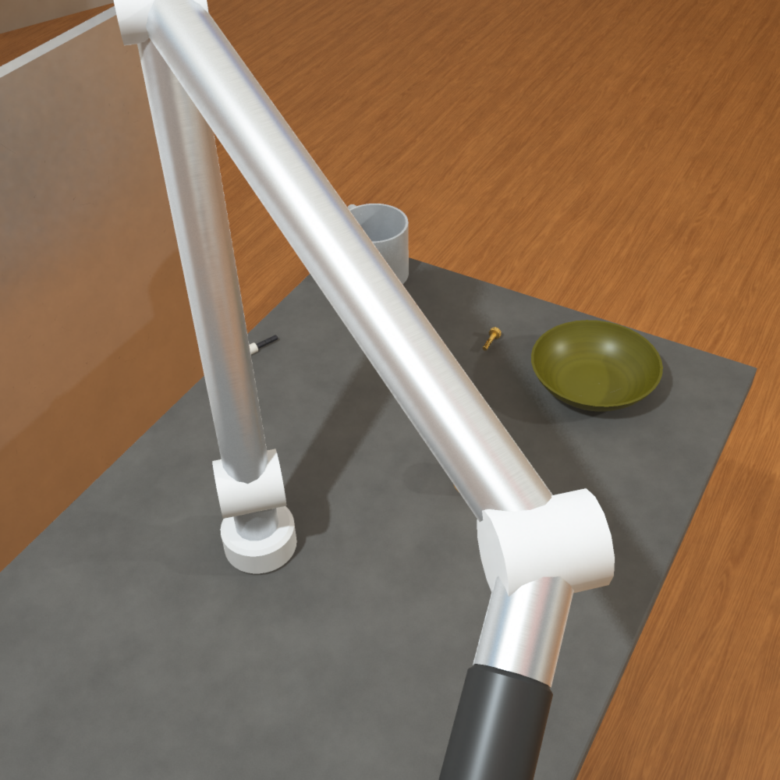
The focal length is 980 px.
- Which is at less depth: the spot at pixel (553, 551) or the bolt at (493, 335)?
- Going with the spot at pixel (553, 551).
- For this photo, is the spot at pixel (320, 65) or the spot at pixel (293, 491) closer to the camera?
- The spot at pixel (293, 491), I think.
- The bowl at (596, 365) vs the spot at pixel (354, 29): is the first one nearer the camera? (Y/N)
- Y
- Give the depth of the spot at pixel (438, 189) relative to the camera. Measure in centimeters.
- It's about 289.0 cm away.
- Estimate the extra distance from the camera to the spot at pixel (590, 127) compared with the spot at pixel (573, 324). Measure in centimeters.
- I'd say 199.9 cm.
